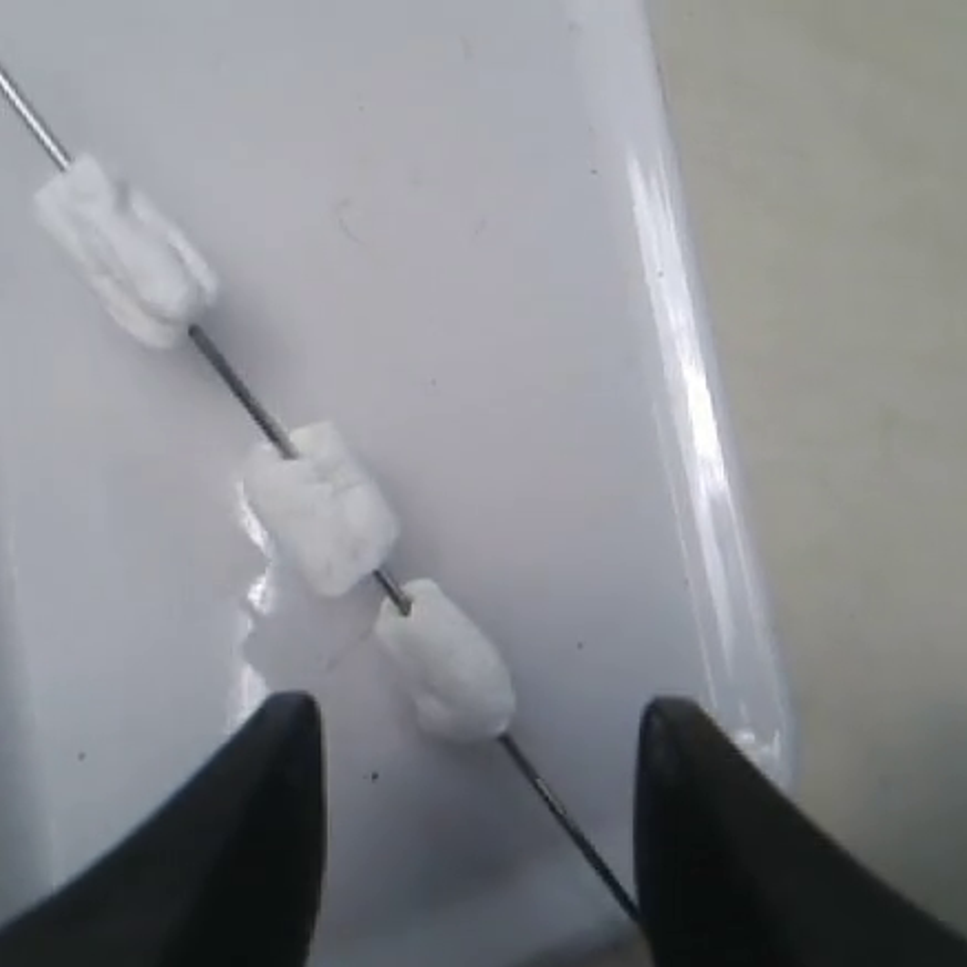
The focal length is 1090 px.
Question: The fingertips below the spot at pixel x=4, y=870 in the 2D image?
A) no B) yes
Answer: A

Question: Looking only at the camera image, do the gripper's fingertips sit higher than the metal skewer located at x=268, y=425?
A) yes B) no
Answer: B

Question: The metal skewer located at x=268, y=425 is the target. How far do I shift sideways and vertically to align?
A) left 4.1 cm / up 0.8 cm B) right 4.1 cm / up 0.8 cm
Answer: A

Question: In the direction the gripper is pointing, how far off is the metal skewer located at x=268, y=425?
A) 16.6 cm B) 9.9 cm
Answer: B

